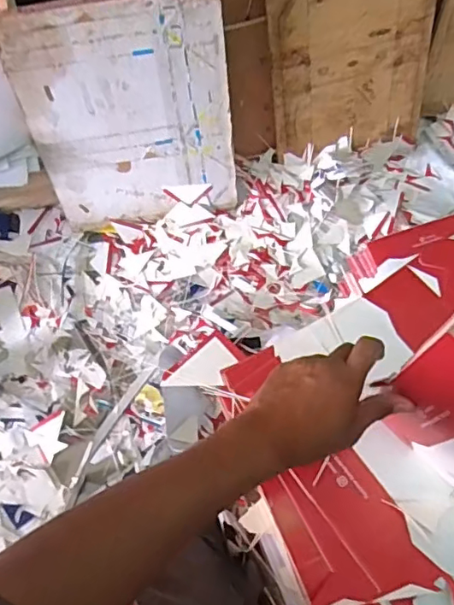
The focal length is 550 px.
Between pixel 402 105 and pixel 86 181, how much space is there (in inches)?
34.23

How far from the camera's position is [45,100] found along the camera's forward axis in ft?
4.034

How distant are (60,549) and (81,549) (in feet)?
0.044

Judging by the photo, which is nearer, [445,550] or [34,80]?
[445,550]

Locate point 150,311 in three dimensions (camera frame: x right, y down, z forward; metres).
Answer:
(-0.206, 0.024, 1.460)

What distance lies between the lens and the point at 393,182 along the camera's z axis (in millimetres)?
1567

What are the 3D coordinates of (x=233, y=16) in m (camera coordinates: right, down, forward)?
(0.015, -0.648, 1.249)

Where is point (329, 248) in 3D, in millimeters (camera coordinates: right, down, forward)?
(277, -147, 1485)

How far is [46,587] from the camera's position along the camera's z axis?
32.8 centimetres

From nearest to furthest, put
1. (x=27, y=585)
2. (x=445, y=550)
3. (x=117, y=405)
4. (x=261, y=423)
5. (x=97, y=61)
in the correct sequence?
(x=27, y=585) → (x=261, y=423) → (x=445, y=550) → (x=97, y=61) → (x=117, y=405)

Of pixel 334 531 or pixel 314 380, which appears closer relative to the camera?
pixel 314 380

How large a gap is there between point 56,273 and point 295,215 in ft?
2.204

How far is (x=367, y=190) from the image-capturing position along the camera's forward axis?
154.2 centimetres

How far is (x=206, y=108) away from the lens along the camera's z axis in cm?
130.1

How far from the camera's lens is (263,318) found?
4.603 ft

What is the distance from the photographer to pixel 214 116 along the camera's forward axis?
1.321 m

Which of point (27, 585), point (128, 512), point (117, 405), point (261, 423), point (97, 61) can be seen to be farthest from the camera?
point (117, 405)

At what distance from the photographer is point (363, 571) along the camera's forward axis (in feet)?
1.721

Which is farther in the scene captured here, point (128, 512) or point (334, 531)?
point (334, 531)

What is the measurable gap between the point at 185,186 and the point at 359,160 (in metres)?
0.494

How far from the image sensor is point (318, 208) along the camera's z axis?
150.9 cm

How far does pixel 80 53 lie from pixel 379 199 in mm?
856

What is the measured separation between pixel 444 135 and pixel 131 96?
0.941 metres
